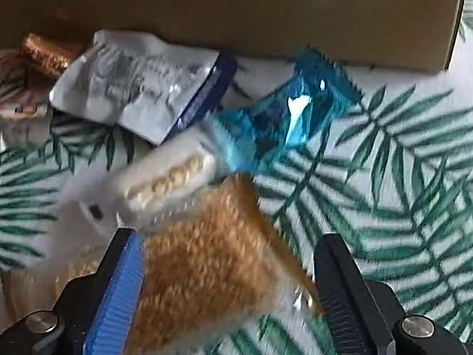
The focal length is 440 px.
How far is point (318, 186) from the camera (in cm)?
17.2
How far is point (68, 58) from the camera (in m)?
0.23
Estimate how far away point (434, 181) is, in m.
0.16
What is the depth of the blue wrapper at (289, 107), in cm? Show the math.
Physical span ≈ 6.2 cm
Edges: (222, 154), (342, 71)
Span in the image = √((342 - 222)² + (154 - 71)²) = 146 px
Distance = focal length · physical span / span in the image = 440 · 6.2 / 146 = 18.7 cm
